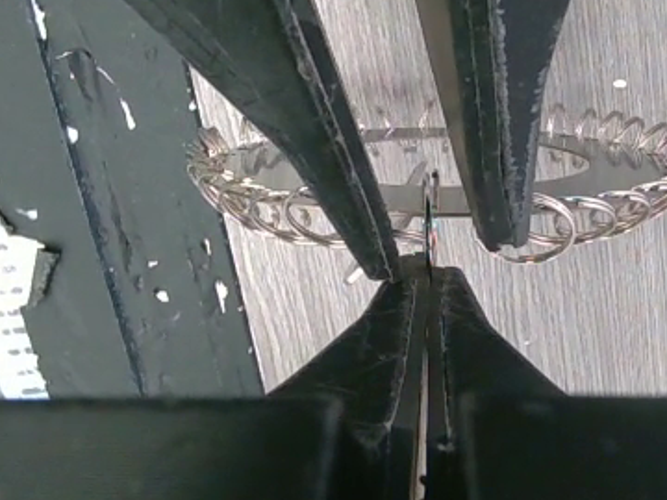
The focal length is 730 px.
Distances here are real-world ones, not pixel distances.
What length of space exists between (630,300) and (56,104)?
0.926ft

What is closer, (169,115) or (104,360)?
(169,115)

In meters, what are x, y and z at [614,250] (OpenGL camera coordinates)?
(0.134, -0.001, -0.334)

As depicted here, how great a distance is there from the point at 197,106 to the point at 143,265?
0.269 ft

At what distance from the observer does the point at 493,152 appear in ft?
0.326

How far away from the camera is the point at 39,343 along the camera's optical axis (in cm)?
38.1

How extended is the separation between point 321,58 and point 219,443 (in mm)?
56

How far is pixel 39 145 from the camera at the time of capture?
0.345 metres

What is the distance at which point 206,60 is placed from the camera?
7.9 centimetres

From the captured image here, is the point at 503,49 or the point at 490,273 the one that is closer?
the point at 503,49

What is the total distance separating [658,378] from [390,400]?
0.323 m

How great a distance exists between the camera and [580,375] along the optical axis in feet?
1.177

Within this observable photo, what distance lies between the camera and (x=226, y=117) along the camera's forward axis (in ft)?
1.091

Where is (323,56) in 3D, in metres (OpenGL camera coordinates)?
(-0.001, 0.022, -0.081)

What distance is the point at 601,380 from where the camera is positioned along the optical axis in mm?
359

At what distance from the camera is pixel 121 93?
13.13 inches

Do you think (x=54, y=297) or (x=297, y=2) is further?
(x=54, y=297)

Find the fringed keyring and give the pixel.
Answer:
(623, 163)
